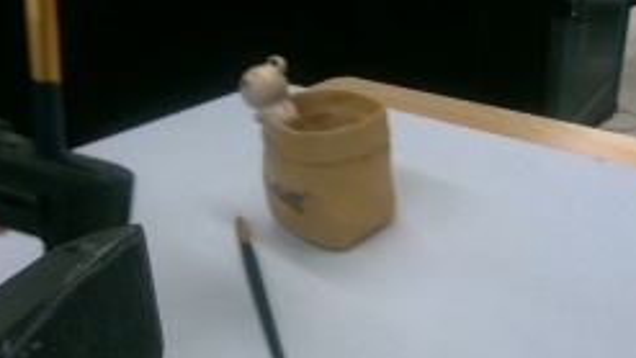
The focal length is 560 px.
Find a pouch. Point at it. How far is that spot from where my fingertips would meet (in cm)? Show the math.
Where the fingertips would meet: at (440, 290), depth: about 11.2 cm
Pouch: at (328, 171), depth: about 31.0 cm
Ahead = object depth - fingertip depth = 31.0 - 11.2 = 19.8 cm
Right of the fingertips: about -4.6 cm
Down from the fingertips: about -5.4 cm
Distance = sqrt(ahead^2 + right^2 + down^2) = sqrt(19.8^2 + (-4.6)^2 + (-5.4)^2) = 21.0 cm
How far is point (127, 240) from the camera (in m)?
0.081
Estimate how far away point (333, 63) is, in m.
1.504
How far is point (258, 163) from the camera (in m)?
0.458
